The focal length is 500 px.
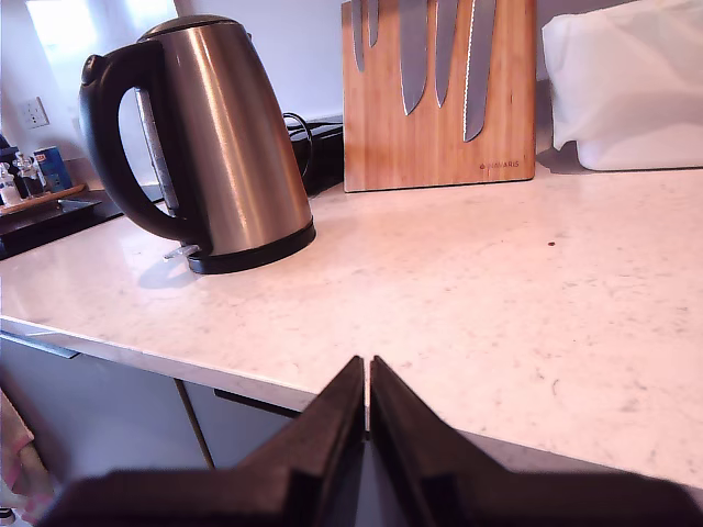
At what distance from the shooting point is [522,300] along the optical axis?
1.134 ft

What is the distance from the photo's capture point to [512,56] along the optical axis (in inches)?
24.51

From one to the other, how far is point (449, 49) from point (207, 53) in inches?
13.40

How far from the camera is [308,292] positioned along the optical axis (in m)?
0.434

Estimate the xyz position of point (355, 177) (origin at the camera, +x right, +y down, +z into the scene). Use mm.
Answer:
(-5, -133, 769)

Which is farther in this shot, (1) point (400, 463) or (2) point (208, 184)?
(2) point (208, 184)

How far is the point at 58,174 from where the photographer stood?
1.703m

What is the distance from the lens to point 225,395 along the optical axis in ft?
1.159

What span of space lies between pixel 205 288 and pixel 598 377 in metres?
0.369

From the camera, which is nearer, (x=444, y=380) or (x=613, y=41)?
(x=444, y=380)

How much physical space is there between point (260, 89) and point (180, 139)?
0.313ft

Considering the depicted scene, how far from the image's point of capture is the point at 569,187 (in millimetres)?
565

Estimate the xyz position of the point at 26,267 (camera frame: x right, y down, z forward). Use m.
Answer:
(-0.492, 0.006, 0.746)

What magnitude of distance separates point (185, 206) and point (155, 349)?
0.547 ft

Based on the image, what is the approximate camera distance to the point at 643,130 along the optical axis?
1.781 ft

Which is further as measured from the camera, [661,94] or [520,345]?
[661,94]

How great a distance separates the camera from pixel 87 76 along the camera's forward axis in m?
0.428
